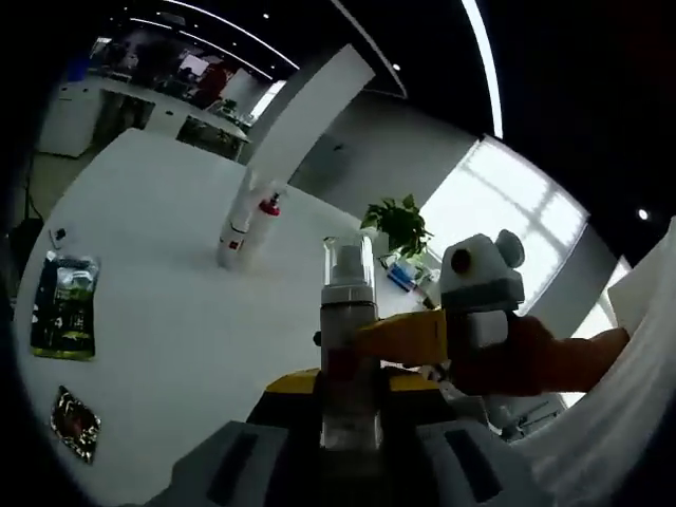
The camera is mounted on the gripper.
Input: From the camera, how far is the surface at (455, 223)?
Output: approx. 2.36 m
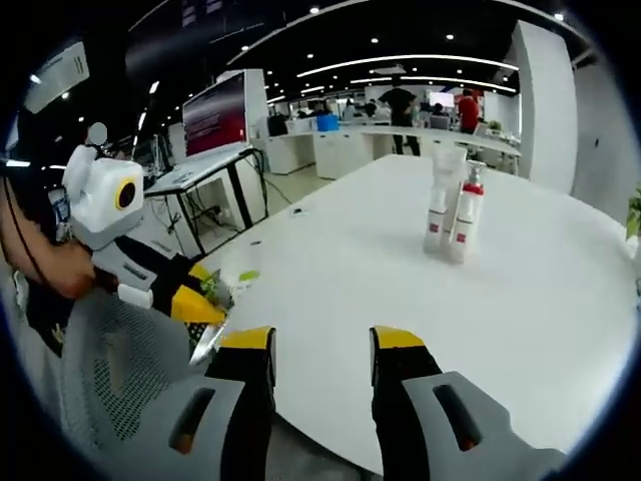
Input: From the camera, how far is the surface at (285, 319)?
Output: approx. 0.27 m
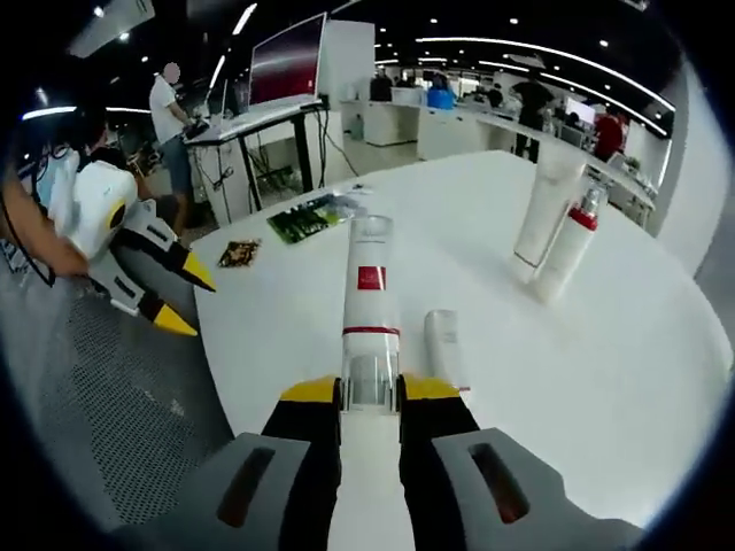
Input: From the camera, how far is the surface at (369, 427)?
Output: approx. 0.17 m
